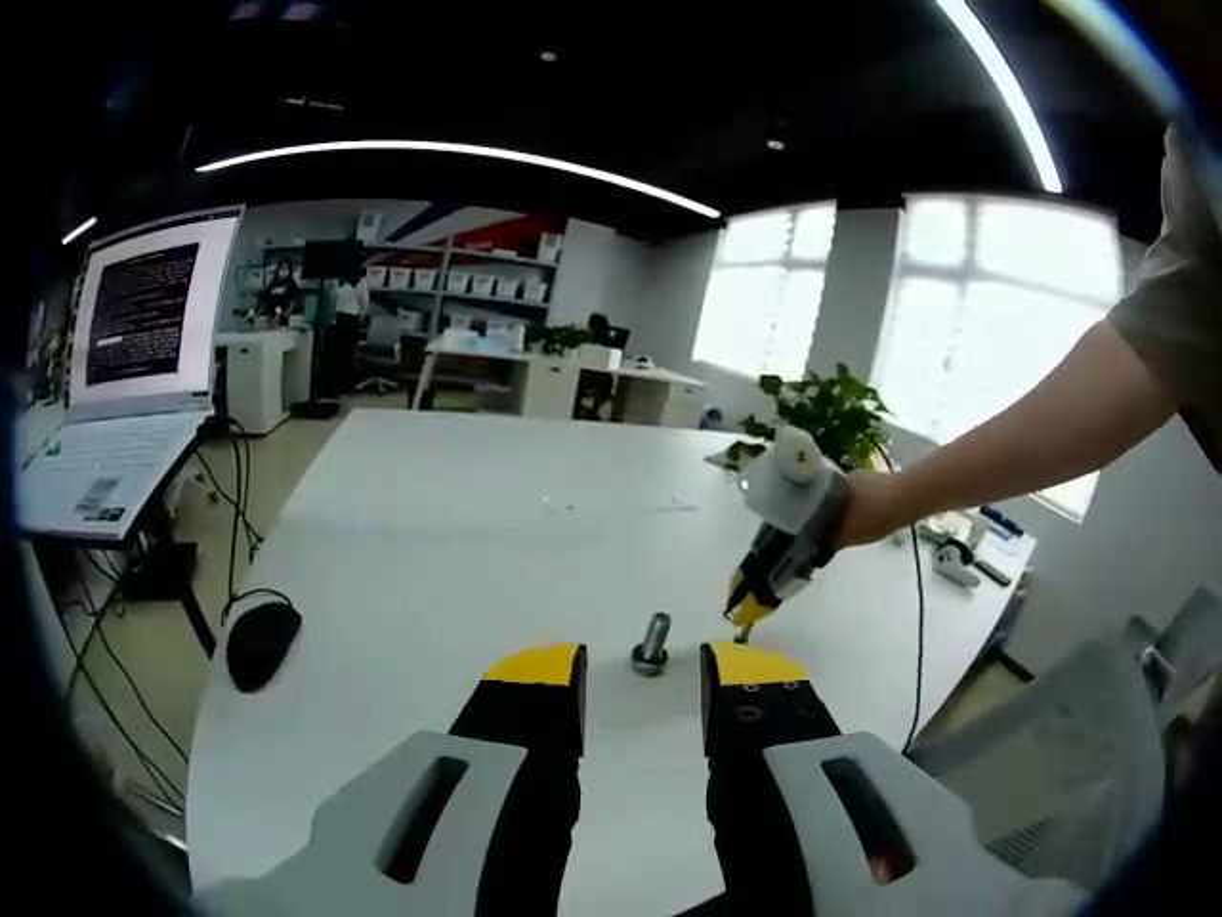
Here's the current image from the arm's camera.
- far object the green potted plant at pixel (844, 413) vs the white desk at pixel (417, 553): The green potted plant
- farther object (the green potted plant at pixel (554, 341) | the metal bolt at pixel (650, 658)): The green potted plant
